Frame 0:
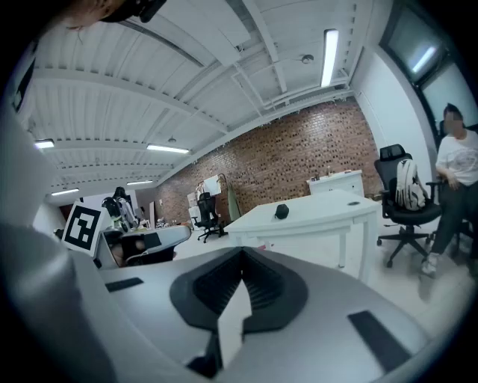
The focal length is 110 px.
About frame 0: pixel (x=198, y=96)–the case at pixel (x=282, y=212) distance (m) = 2.42
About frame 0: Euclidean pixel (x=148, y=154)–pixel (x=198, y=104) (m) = 2.42
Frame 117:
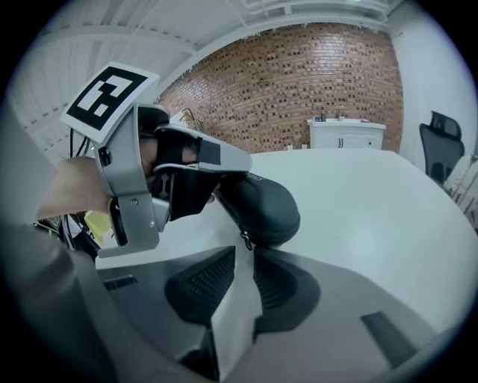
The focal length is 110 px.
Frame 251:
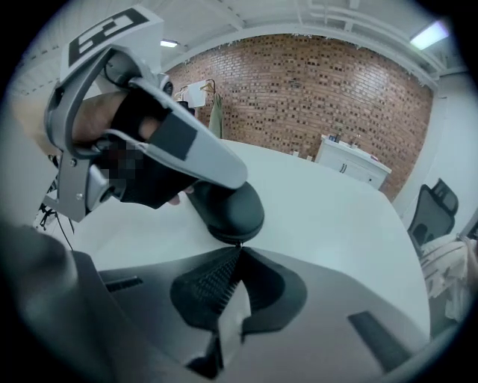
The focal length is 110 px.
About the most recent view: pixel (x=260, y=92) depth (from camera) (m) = 1.53
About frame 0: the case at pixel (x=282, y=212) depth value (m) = 0.57
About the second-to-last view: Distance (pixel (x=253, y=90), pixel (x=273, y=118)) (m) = 0.57
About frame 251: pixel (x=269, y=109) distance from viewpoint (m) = 1.62
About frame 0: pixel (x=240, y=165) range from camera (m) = 2.98
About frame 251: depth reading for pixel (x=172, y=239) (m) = 0.13
